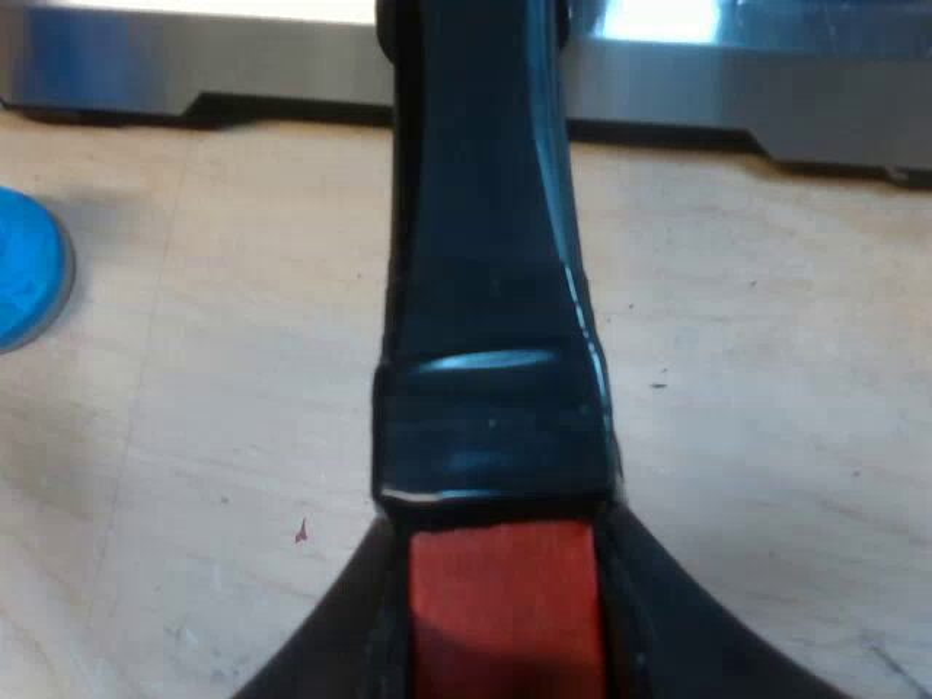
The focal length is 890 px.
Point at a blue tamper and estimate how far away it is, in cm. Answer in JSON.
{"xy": [22, 283], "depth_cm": 25.0}
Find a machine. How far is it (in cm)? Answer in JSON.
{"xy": [728, 73], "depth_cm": 22.1}
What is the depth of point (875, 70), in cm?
21.4
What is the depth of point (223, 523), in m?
0.24
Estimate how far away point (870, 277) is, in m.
0.25
